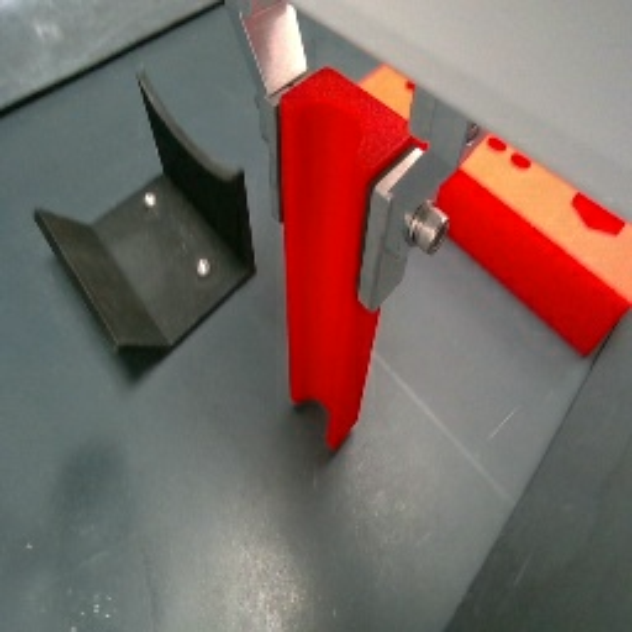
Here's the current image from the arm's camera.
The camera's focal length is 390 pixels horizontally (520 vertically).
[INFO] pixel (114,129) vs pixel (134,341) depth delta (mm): 137
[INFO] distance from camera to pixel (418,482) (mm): 232
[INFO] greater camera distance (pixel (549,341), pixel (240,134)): pixel (240,134)
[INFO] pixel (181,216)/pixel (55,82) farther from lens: pixel (55,82)
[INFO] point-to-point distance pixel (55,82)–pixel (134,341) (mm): 300
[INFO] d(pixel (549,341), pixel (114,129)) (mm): 407
